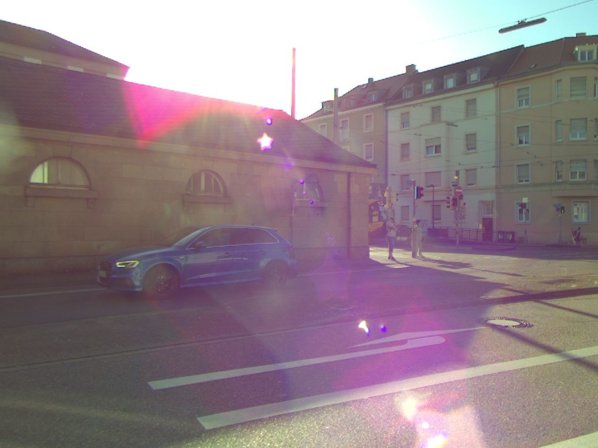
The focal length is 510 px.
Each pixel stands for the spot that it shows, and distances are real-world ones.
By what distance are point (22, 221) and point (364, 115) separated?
169 ft

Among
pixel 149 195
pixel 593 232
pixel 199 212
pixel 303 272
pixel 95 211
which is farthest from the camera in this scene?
pixel 593 232

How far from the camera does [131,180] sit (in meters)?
14.8

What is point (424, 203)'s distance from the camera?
54.0 metres

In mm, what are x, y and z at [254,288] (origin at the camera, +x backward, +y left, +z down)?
(-10933, 931, 1325)

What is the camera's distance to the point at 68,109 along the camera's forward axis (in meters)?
14.3

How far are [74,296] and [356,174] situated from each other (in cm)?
1318

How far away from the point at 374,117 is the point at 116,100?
46.6 metres

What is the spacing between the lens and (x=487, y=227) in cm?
4121

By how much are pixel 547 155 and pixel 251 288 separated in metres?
40.8

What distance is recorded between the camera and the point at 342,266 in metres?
16.6

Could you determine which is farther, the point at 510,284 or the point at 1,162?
the point at 1,162

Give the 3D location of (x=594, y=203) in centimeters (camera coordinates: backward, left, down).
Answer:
(-4273, -2531, -171)

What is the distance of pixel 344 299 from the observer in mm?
8573

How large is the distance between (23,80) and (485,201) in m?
44.4

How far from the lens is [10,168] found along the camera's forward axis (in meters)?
12.8

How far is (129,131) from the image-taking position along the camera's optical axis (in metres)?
14.6

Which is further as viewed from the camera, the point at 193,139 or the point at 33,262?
the point at 193,139

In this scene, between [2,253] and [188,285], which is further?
[2,253]

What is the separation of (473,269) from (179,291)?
900cm

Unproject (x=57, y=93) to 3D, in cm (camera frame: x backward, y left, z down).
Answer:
(-1473, 679, -354)

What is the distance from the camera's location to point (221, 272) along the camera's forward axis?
424 inches

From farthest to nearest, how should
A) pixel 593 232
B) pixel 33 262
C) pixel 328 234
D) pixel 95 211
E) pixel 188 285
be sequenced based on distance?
pixel 593 232 > pixel 328 234 > pixel 95 211 > pixel 33 262 > pixel 188 285
